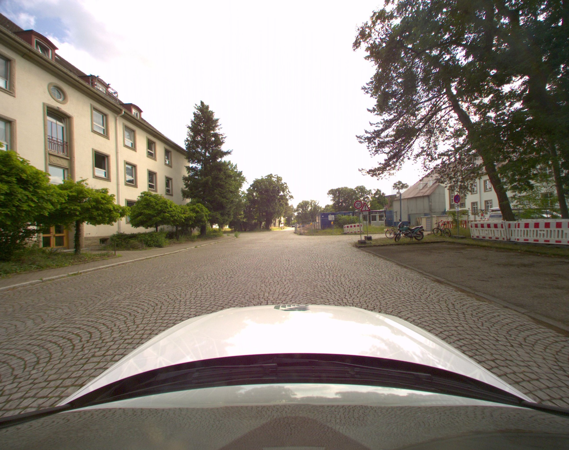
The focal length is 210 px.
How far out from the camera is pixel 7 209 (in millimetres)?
6666

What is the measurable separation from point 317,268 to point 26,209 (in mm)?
9846

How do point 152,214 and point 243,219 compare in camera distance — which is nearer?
point 152,214

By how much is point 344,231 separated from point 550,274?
19.6 metres

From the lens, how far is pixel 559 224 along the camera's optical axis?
878cm

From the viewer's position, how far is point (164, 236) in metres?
18.7

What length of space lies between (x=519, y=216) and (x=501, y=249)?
12.8m

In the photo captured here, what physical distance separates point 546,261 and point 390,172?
12.5 meters

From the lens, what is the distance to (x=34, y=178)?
7.32 metres

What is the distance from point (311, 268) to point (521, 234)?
12369 millimetres

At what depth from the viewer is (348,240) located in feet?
60.3

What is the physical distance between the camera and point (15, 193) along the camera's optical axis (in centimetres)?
694

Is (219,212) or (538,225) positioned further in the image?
(219,212)

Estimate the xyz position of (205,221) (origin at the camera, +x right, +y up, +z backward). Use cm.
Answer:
(-926, 28, -2372)

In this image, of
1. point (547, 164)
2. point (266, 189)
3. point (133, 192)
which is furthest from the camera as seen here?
point (266, 189)

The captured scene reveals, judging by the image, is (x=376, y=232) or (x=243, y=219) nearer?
(x=376, y=232)

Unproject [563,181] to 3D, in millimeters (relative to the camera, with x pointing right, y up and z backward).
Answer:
(14071, 2152, -10893)

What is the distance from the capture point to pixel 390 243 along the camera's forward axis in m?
13.6

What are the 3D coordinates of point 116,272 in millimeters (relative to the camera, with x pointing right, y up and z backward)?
(-6620, -1838, -8202)

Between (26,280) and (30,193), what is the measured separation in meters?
2.85

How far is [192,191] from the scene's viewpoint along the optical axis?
25728mm

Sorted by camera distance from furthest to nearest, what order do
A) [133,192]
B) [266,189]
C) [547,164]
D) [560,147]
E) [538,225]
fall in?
[266,189] → [133,192] → [547,164] → [560,147] → [538,225]

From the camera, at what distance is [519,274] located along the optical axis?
5.65m
